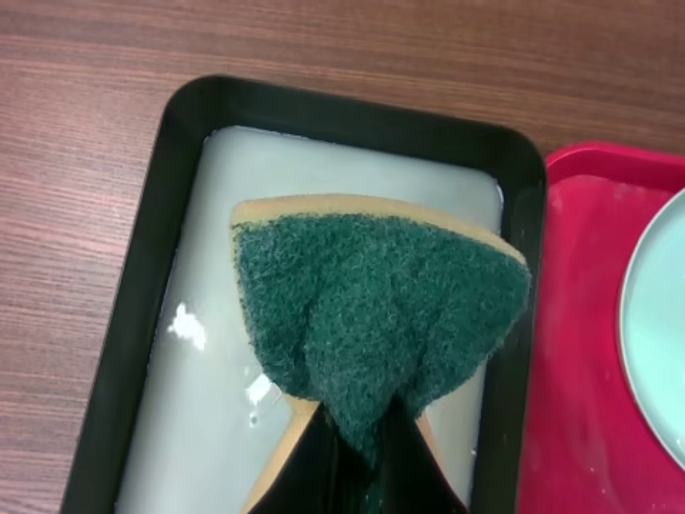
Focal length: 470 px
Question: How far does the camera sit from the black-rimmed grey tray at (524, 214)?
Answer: It's 9.1 in away.

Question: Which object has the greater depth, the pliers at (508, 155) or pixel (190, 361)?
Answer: I'd need a view that shows the pliers, and this one doesn't.

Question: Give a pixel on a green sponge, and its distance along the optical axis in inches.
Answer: (378, 307), 3.4 in

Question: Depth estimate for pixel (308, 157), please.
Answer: Roughly 10.3 in.

